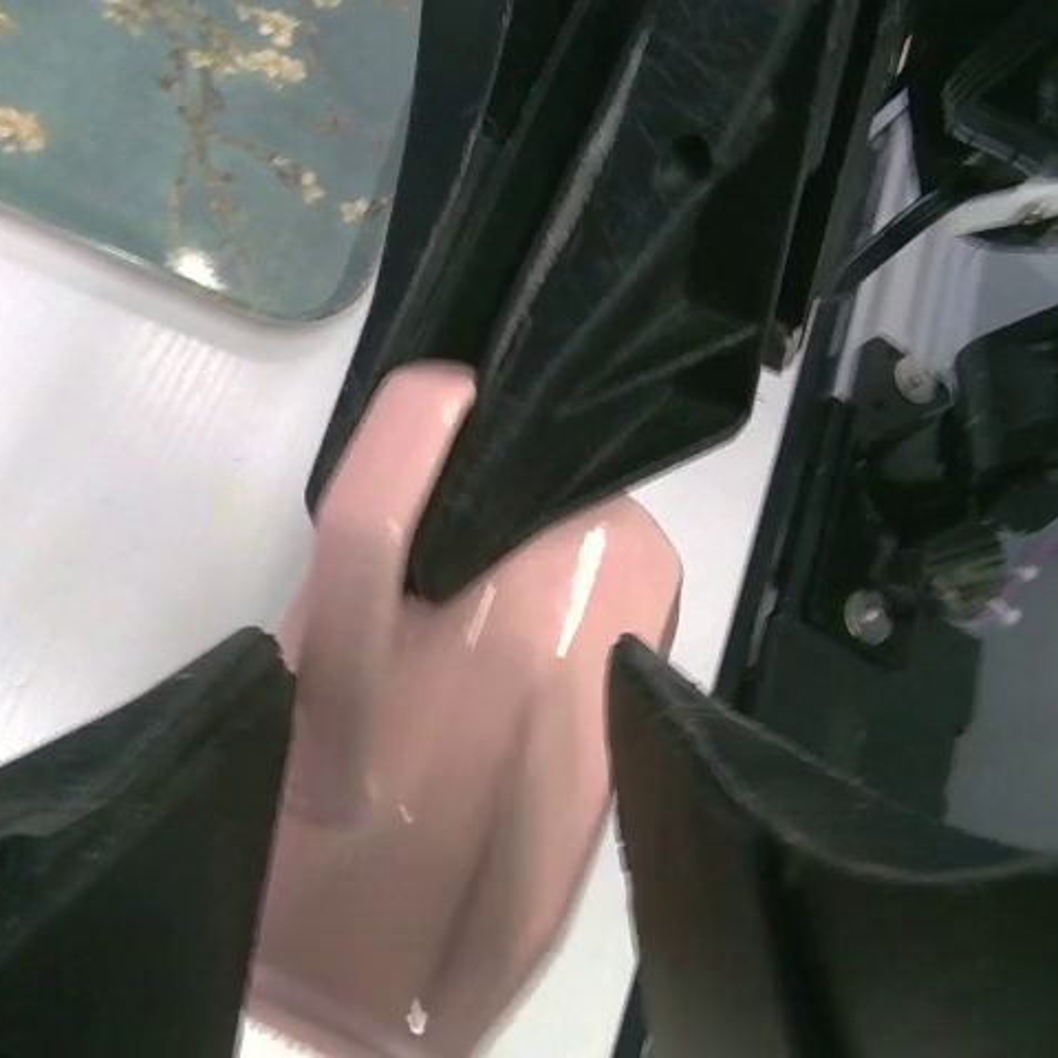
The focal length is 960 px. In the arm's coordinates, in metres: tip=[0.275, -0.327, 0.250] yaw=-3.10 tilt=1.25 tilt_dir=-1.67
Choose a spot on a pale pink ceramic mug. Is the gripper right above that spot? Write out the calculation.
Pale pink ceramic mug: at (450, 754)
Where the gripper would land: (420, 658)
Error right in the image ~ 0.005 m
Error up in the image ~ -0.016 m
Image right, in the arm's axes = (cos(yaw), sin(yaw)) = (cos(-3.10), sin(-3.10)) = (-0.999, -0.042)
Image up, in the arm's axes = (-sin(yaw), cos(yaw)) = (0.042, -0.999)
Move = error right * image right + error up * image up = 0.005 * (-0.999, -0.042) + (-0.016) * (0.042, -0.999) = (-0.006, 0.016) m
New position = tip + move = (0.275, -0.327) + (-0.006, 0.016) = (0.269, -0.311) m
Length of the move = sqrt((-0.006)**2 + 0.016**2) = 0.017 m
Lined up (within 0.02 m)? 0.017 < 0.02, so yes
